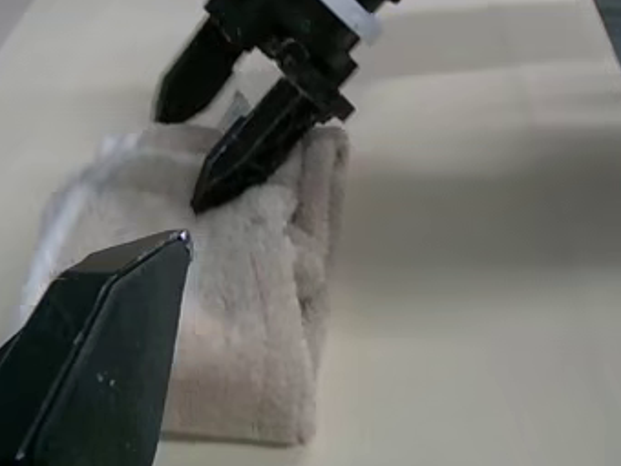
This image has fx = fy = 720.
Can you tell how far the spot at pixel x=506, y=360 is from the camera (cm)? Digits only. 27.2
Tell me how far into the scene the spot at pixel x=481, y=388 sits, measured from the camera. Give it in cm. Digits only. 26.5
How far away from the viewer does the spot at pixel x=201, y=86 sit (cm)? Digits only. 35.1
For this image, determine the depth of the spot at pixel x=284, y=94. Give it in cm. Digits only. 29.7
